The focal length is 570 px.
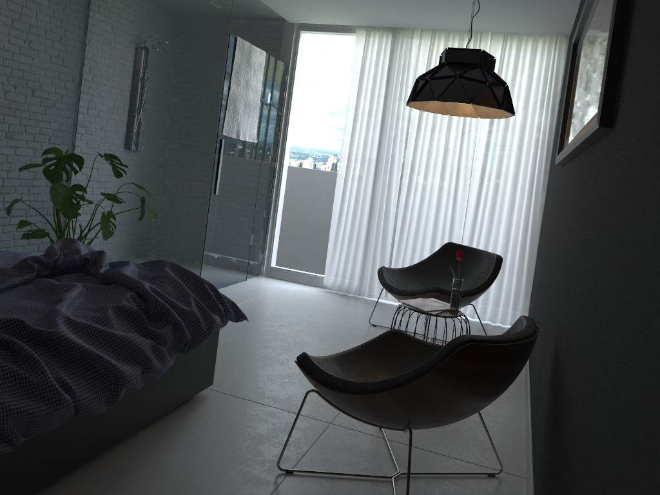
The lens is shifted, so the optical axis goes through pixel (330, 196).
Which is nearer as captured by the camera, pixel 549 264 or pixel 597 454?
pixel 597 454

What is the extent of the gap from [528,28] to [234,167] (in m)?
2.67

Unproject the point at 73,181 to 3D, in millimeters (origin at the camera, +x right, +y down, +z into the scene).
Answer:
(-2228, -133, 4950)

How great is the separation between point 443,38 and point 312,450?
3.83 meters

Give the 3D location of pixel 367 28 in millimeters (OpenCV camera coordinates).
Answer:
(344, -1559, 5284)

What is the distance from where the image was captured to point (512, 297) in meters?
4.89

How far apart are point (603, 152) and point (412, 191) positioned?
3674 mm

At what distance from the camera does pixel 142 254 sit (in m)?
4.73

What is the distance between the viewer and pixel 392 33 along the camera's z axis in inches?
206

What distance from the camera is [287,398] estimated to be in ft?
9.20

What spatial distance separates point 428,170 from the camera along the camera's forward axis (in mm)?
5072

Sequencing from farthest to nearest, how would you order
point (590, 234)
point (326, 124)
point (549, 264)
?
point (326, 124)
point (549, 264)
point (590, 234)

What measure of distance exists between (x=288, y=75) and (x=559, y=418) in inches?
177

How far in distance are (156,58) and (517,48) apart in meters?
3.01

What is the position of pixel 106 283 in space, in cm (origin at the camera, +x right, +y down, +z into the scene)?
(-94, 37, 241)

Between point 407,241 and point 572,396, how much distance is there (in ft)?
12.3

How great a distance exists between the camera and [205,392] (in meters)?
2.75

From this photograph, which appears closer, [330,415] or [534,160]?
[330,415]

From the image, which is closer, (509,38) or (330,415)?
(330,415)

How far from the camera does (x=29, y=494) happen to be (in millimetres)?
1738

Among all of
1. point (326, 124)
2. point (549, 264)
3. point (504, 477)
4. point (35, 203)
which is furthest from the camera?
point (326, 124)

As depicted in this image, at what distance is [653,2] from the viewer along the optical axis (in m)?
1.09

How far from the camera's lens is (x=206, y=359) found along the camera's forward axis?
267 cm
